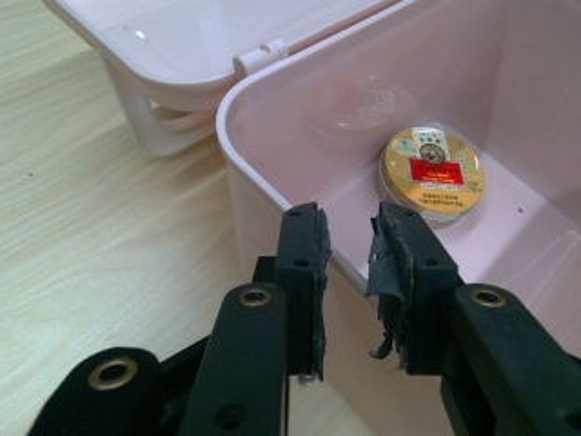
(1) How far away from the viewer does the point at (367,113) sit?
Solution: Estimated at 223 mm.
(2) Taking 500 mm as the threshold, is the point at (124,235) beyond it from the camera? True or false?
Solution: False
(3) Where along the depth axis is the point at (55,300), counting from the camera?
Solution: It's roughly 222 mm from the lens.
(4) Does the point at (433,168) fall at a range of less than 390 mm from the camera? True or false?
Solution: True
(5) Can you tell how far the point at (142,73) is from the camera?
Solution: Somewhere near 150 mm.
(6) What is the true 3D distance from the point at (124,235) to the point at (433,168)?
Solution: Estimated: 200 mm.
